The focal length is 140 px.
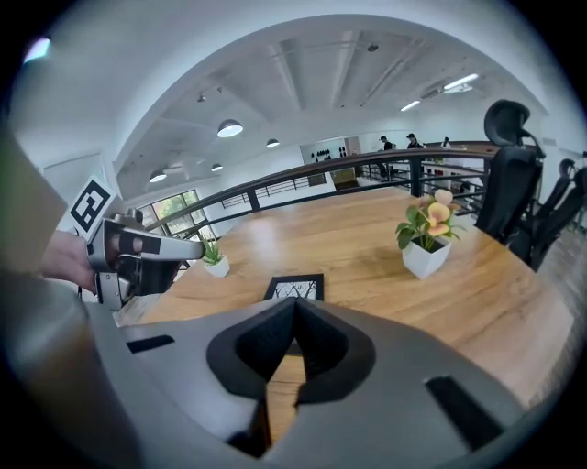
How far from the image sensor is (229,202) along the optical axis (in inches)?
242.02

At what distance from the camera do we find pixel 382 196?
0.649m

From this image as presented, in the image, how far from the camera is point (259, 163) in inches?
217.48

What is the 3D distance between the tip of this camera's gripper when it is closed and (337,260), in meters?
0.232

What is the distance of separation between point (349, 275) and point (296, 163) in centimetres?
611.3

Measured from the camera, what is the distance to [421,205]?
0.182m

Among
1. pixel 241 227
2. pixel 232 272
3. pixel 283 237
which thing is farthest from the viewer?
pixel 241 227

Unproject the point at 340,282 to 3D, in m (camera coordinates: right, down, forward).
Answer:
(0.086, 0.101, 0.253)

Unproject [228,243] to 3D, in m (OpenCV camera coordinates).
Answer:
(-0.291, 0.054, 0.565)

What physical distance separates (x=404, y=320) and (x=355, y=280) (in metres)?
0.112

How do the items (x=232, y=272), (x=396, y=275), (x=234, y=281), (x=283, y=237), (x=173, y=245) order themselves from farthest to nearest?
(x=283, y=237)
(x=232, y=272)
(x=234, y=281)
(x=396, y=275)
(x=173, y=245)

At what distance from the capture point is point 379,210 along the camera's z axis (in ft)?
1.664

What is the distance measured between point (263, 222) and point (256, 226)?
0.172ft

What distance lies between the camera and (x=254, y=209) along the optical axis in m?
1.076

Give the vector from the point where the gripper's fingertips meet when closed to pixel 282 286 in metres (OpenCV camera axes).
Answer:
(-0.020, 0.060, 0.163)

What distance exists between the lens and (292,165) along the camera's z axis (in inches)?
221.56

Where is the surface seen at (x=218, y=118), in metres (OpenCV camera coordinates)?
(-2.246, -3.263, 3.055)

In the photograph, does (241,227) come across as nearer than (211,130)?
Yes

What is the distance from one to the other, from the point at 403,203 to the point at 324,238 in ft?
1.363

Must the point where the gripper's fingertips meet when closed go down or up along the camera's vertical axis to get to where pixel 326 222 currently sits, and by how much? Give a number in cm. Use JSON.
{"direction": "up", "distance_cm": 8.6}

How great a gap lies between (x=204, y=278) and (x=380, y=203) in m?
0.737

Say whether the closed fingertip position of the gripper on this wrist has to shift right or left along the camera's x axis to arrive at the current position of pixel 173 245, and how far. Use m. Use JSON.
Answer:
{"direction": "left", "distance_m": 0.136}

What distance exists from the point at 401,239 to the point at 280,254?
0.990ft

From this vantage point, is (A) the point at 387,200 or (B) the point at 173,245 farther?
(A) the point at 387,200

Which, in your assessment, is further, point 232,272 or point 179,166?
point 179,166

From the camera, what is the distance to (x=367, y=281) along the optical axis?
23.6 cm

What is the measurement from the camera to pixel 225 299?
0.274 metres
